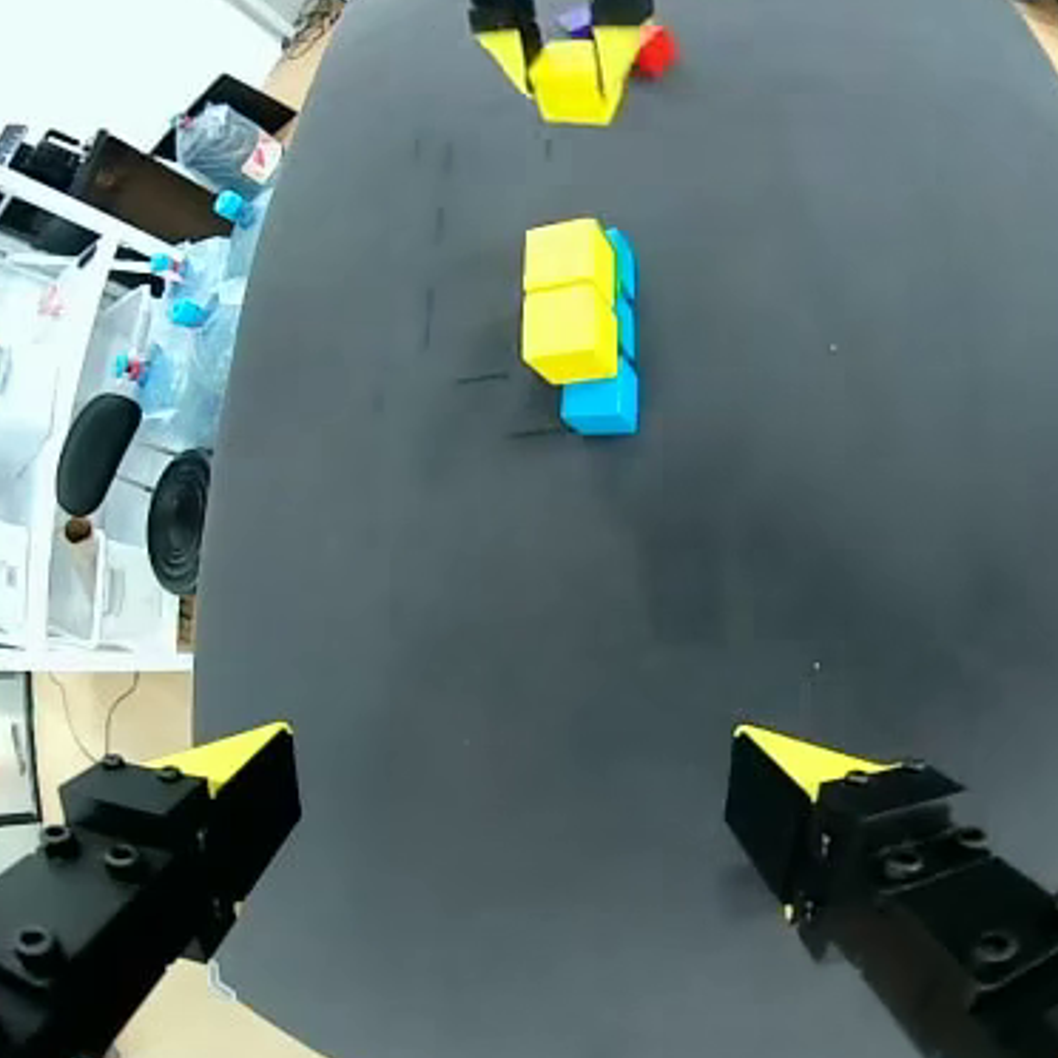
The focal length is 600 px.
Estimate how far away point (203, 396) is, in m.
1.222
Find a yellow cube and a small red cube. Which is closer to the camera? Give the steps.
Yellow cube: at (567, 334), depth ≈ 22.4 cm
Small red cube: at (655, 61), depth ≈ 31.2 cm
Comparison: 22.4 < 31.2
Closer to the camera: yellow cube
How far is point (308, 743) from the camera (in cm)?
36.8
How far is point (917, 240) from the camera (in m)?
0.237
